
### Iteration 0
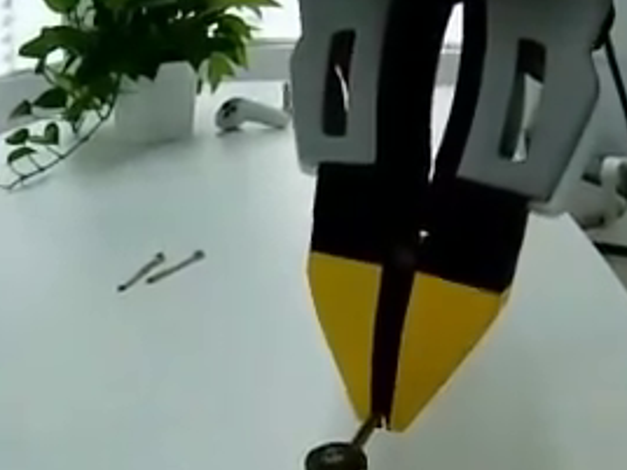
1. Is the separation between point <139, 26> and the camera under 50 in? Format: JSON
{"estimate": true}
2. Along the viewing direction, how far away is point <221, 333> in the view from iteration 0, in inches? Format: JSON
{"estimate_in": 10.1}
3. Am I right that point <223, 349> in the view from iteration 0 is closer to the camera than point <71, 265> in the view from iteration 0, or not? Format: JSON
{"estimate": true}

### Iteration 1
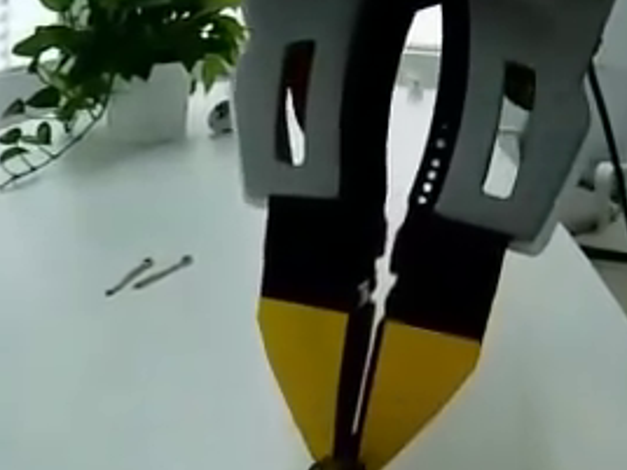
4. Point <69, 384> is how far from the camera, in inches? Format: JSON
{"estimate_in": 8.4}
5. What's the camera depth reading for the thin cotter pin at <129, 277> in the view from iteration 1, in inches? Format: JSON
{"estimate_in": 12.6}
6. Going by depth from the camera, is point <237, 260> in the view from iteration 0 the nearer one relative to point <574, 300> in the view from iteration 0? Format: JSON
{"estimate": false}
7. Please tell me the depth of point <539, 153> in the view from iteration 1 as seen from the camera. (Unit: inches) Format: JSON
{"estimate_in": 3.5}
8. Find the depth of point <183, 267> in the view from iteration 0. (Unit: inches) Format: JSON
{"estimate_in": 13.1}
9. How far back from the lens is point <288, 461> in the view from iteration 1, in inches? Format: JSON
{"estimate_in": 6.9}
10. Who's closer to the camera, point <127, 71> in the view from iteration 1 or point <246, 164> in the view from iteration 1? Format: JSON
{"estimate": "point <246, 164> in the view from iteration 1"}
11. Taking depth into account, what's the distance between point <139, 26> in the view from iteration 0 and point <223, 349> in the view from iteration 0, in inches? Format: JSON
{"estimate_in": 21.8}
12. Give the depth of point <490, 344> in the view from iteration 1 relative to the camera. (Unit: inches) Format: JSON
{"estimate_in": 9.9}
